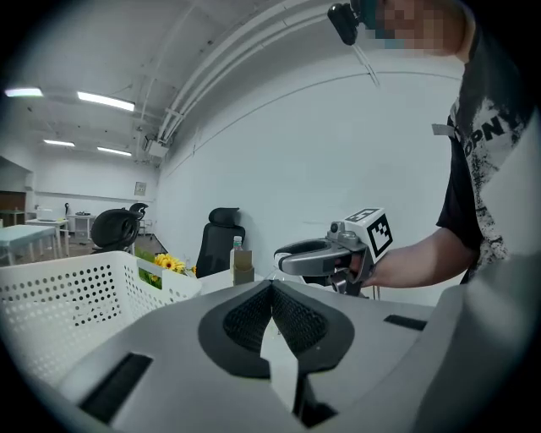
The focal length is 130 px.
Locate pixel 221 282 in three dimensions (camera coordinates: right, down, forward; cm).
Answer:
(-23.2, 30.7, 54.6)

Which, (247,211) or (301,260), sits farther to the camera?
(247,211)

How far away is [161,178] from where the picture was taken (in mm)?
3643

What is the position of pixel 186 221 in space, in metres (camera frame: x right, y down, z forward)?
(-1.381, 0.049, 1.890)

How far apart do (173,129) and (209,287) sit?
3148 millimetres

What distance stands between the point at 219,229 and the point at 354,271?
3.521 feet

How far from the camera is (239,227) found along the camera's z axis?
985 millimetres

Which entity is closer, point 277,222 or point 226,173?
point 277,222

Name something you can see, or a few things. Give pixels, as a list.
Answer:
- white perforated basket (59,291)

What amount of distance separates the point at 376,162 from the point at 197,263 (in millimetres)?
1520

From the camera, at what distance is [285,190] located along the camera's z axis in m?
0.863

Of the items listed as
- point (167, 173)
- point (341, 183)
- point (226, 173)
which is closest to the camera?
point (341, 183)

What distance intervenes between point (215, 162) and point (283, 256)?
5.263 ft

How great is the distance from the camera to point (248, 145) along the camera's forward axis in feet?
3.626

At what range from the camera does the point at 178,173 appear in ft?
7.703

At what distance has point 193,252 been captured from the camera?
169.0 cm

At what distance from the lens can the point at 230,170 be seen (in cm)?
123.3

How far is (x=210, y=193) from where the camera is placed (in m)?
1.439
